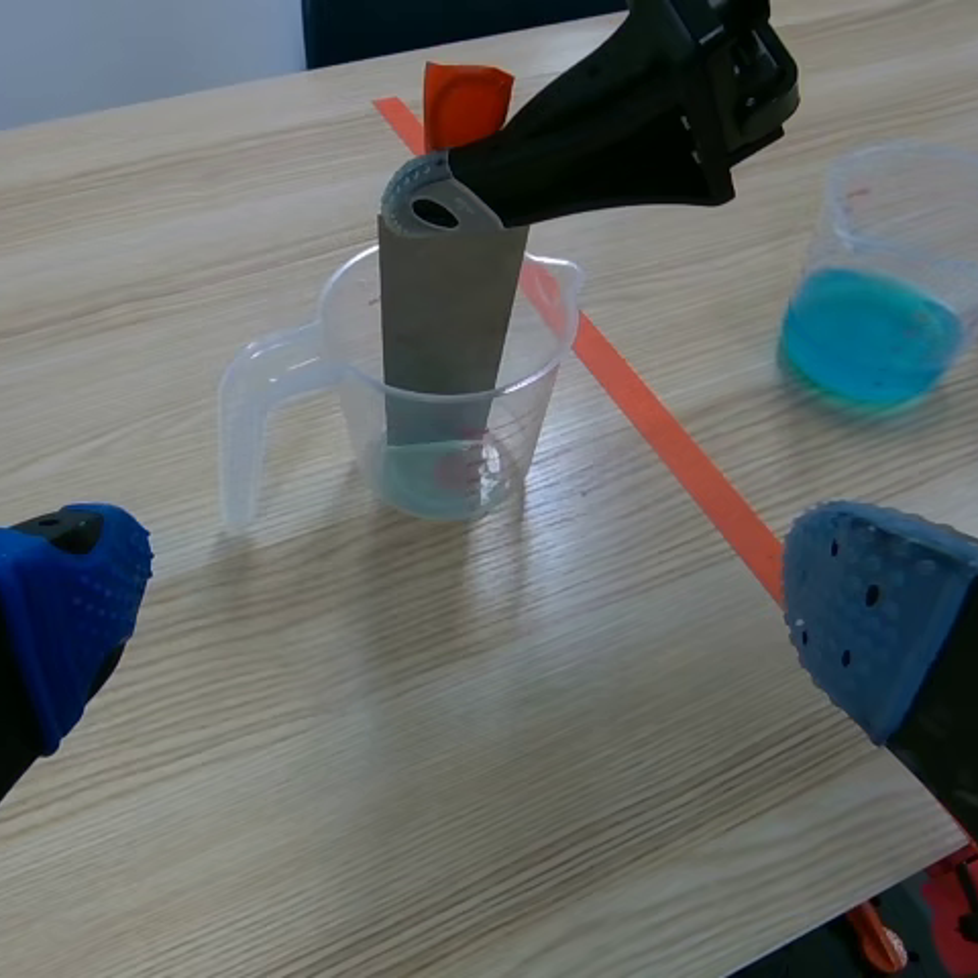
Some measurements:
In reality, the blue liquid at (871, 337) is 0.073 m wide.
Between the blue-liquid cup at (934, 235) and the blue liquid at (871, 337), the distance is 0.072 m.
